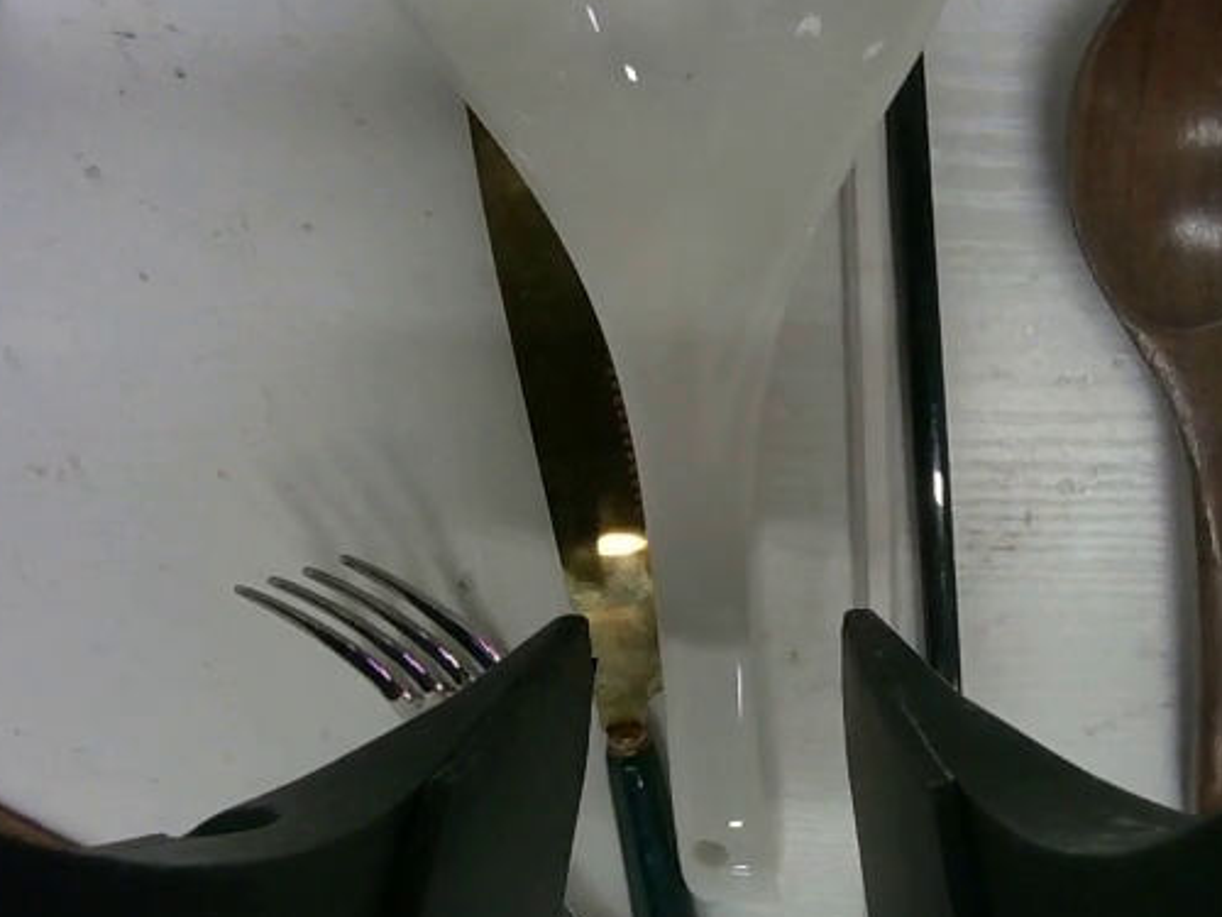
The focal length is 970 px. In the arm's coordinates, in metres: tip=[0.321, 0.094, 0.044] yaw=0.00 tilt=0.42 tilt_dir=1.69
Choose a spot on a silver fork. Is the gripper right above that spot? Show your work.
Silver fork: at (416, 649)
Going straight down, the gripper lands at: (723, 582)
Gap right in the image ≈ -0.057 m
Gap up in the image ≈ -0.017 m
Image right, in the arm's axes = (cos(yaw), sin(yaw)) = (cos(0.00), sin(0.00)) = (1.000, 0.000)
Image up, in the arm's axes = (-sin(yaw), cos(yaw)) = (0.000, 1.000)
Move = gap right * image right + gap up * image up = -0.057 * (1.000, 0.000) + (-0.017) * (0.000, 1.000) = (-0.057, -0.017) m
Goal = tip + move = (0.321, 0.094) + (-0.057, -0.017) = (0.264, 0.077) m
Length of the move = sqrt((-0.057)^2 + (-0.017)^2) = 0.059 m
Lined up (within 0.02 m)? 0.059 >= 0.02, so no
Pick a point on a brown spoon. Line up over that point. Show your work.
Brown spoon: at (1203, 99)
Going straight down, the gripper lands at: (723, 582)
Gap right in the image ≈ 0.060 m
Gap up in the image ≈ 0.075 m
Image right, in the arm's axes = (cos(yaw), sin(yaw)) = (cos(0.00), sin(0.00)) = (1.000, 0.000)
Image up, in the arm's axes = (-sin(yaw), cos(yaw)) = (0.000, 1.000)
Move = gap right * image right + gap up * image up = 0.060 * (1.000, 0.000) + 0.075 * (0.000, 1.000) = (0.060, 0.075) m
Goal = tip + move = (0.321, 0.094) + (0.060, 0.075) = (0.381, 0.169) m
Length of the move = sqrt(0.060^2 + 0.075^2) = 0.096 m
Lined up before moving (within 0.02 m)? 0.096 >= 0.02, so no
